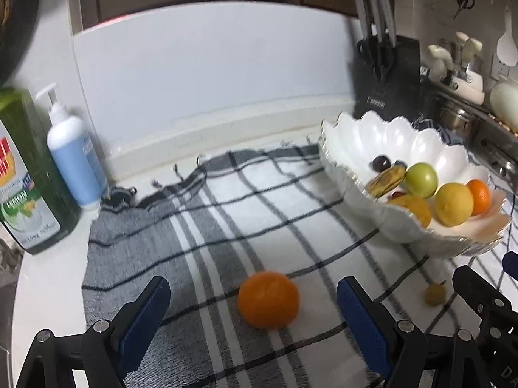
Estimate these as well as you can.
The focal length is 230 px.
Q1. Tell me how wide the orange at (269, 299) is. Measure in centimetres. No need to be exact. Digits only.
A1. 4

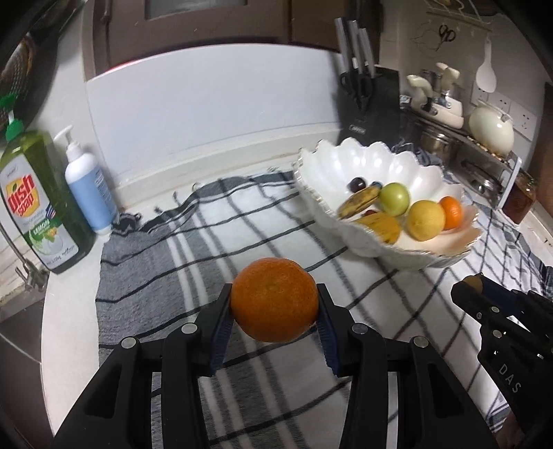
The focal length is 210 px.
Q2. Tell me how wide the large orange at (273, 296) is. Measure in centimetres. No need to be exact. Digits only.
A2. 4

